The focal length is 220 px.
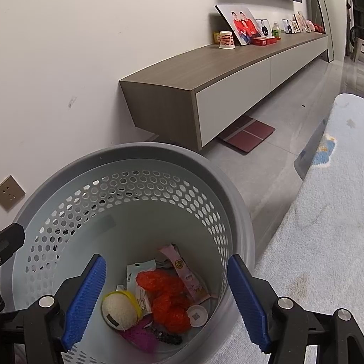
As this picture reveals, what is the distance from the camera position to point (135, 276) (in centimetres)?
35.0

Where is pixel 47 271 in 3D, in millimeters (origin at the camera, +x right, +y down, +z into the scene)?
(-179, 115, 229)

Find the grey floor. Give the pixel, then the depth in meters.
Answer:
[271,165], 0.844 meters

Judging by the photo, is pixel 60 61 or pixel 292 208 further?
pixel 60 61

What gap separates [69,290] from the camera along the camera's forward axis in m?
0.075

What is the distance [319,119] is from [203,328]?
4.365 ft

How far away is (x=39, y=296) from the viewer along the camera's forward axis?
0.627ft

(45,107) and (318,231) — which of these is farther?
(45,107)

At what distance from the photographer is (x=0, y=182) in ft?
1.601

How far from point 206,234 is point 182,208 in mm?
49

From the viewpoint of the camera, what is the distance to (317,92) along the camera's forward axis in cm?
132.6

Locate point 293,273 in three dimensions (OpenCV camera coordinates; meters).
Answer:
(0.090, 0.069, 0.144)

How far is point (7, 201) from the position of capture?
20.27 inches

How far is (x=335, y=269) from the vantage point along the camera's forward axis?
0.452 feet

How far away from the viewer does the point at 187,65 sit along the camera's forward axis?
0.684 m

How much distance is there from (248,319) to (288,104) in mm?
1387

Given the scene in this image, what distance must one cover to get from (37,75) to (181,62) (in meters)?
0.492

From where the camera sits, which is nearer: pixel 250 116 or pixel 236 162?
pixel 236 162
